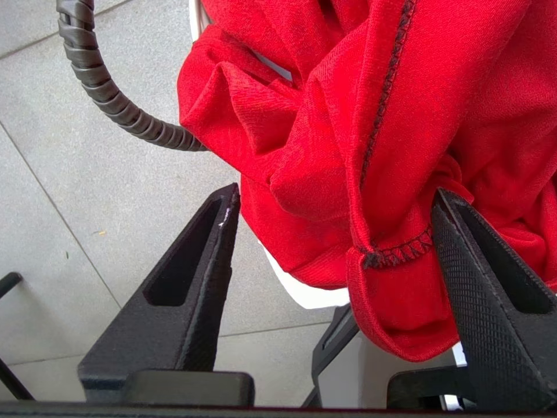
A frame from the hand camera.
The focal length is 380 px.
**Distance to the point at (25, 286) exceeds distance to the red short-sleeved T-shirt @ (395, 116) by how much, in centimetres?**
about 76.1 cm

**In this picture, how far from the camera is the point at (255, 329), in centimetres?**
about 78.9 cm

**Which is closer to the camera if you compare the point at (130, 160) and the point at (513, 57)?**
the point at (513, 57)

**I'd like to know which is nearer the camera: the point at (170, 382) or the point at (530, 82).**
the point at (170, 382)

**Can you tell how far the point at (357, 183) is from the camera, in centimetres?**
about 11.5 cm

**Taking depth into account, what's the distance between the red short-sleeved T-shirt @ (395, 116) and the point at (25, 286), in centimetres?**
about 98.5 cm

